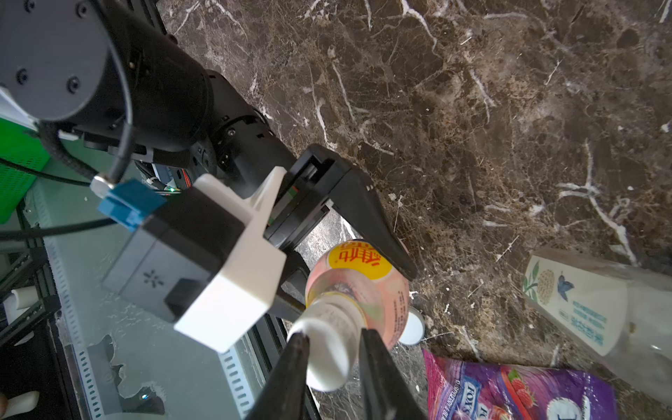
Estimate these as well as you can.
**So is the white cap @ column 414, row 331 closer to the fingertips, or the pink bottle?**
If you compare the white cap @ column 414, row 331 and the pink bottle, the one nearest the gripper jaws is the pink bottle.

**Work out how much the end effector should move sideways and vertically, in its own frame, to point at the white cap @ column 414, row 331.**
The sideways and vertical offset from the gripper's axis to the white cap @ column 414, row 331 is 9.1 cm to the right and 15.6 cm down.

